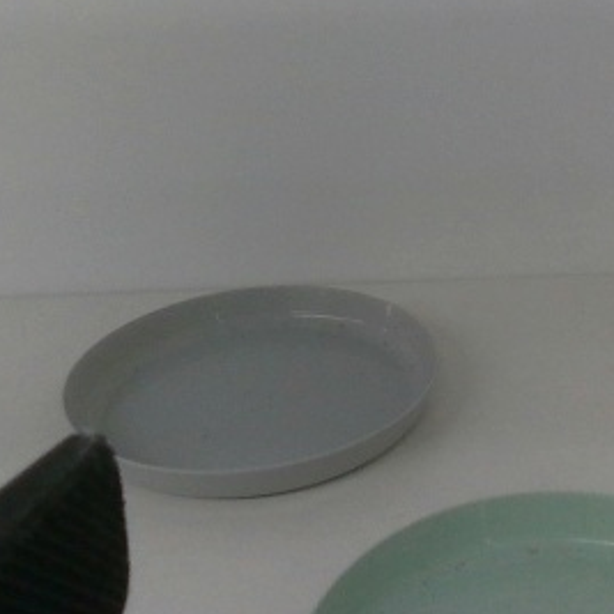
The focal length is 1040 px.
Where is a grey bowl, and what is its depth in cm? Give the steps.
Position in the image: (251, 387)
Endpoints: (67, 419), (438, 366)
Span in pixels = √((438 − 67)² + (419 − 366)²) = 375 px
True span ≈ 18.6 cm
Distance = focal length × true span / span in pixels = 1040 × 18.6 / 375 = 51.6 cm
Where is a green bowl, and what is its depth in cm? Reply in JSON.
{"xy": [543, 571], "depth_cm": 39.5}
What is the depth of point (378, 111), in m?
0.617
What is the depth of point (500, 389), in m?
0.530
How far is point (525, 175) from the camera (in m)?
0.631
